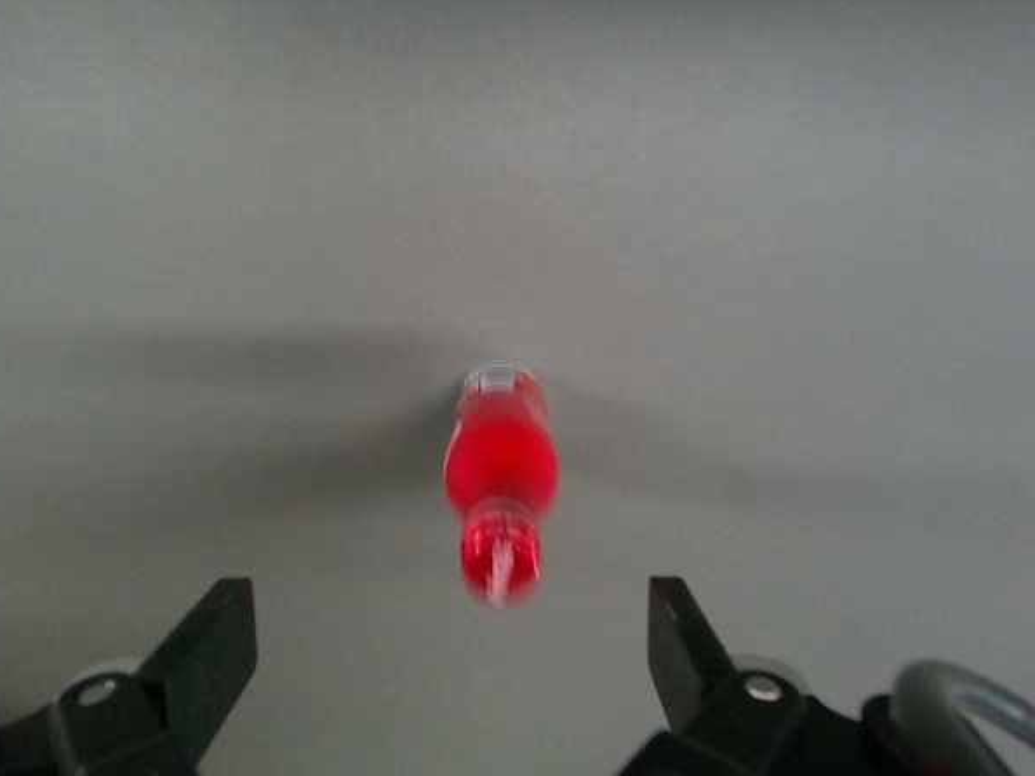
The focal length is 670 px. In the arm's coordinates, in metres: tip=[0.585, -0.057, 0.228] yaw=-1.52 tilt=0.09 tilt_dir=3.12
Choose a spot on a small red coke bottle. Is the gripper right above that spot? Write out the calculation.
Small red coke bottle: at (503, 463)
Where the gripper would land: (472, 367)
Gap right in the picture: about 0.015 m
Gap up in the picture: about -0.010 m
Picture right, in the arm's axes = (cos(yaw), sin(yaw)) = (cos(-1.52), sin(-1.52)) = (0.051, -0.999)
Picture up, in the arm's axes = (-sin(yaw), cos(yaw)) = (0.999, 0.051)
Move = gap right * picture right + gap up * picture up = 0.015 * (0.051, -0.999) + (-0.010) * (0.999, 0.051) = (-0.009, -0.015) m
New position = tip + move = (0.585, -0.057) + (-0.009, -0.015) = (0.576, -0.072) m
Distance to move = sqrt((-0.009)^2 + (-0.015)^2) = 0.017 m
Lined up (within 0.02 m)? 0.017 < 0.02, so yes
